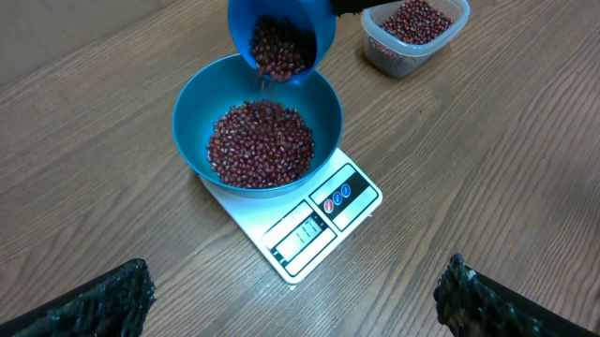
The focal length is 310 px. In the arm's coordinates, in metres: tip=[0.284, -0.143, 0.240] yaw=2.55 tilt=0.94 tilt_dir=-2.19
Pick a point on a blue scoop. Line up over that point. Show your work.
Blue scoop: pixel (317, 13)
Where the gripper would land: (287, 313)
Error right in the image: about 0.010 m
Error up in the image: about 0.171 m
Image right, in the arm's axes = (cos(yaw), sin(yaw)) = (cos(2.55), sin(2.55)) = (-0.830, 0.558)
Image up, in the arm's axes = (-sin(yaw), cos(yaw)) = (-0.558, -0.830)
Move = error right * image right + error up * image up = 0.010 * (-0.830, 0.558) + 0.171 * (-0.558, -0.830) = (-0.104, -0.136) m
Target = tip + move = (0.284, -0.143) + (-0.104, -0.136) = (0.180, -0.279) m
Distance to move = sqrt((-0.104)^2 + (-0.136)^2) = 0.171 m
Lined up already (within 0.02 m)? 0.171 >= 0.02, so no
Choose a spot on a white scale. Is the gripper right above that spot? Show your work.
White scale: pixel (296, 224)
Where the gripper would land: (287, 313)
Error right in the image: about 0.007 m
Error up in the image: about 0.089 m
Image right, in the arm's axes = (cos(yaw), sin(yaw)) = (cos(2.55), sin(2.55)) = (-0.830, 0.558)
Image up, in the arm's axes = (-sin(yaw), cos(yaw)) = (-0.558, -0.830)
Move = error right * image right + error up * image up = 0.007 * (-0.830, 0.558) + 0.089 * (-0.558, -0.830) = (-0.055, -0.070) m
Target = tip + move = (0.284, -0.143) + (-0.055, -0.070) = (0.229, -0.213) m
Distance to move = sqrt((-0.055)^2 + (-0.070)^2) = 0.089 m
Lined up (within 0.02 m)? 0.089 >= 0.02, so no
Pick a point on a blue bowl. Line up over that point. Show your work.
Blue bowl: pixel (223, 84)
Where the gripper would land: (287, 313)
Error right in the image: about -0.081 m
Error up in the image: about 0.232 m
Image right, in the arm's axes = (cos(yaw), sin(yaw)) = (cos(2.55), sin(2.55)) = (-0.830, 0.558)
Image up, in the arm's axes = (-sin(yaw), cos(yaw)) = (-0.558, -0.830)
Move = error right * image right + error up * image up = -0.081 * (-0.830, 0.558) + 0.232 * (-0.558, -0.830) = (-0.062, -0.238) m
Target = tip + move = (0.284, -0.143) + (-0.062, -0.238) = (0.222, -0.381) m
Distance to move = sqrt((-0.062)^2 + (-0.238)^2) = 0.246 m
Lined up already (within 0.02 m)? 0.246 >= 0.02, so no
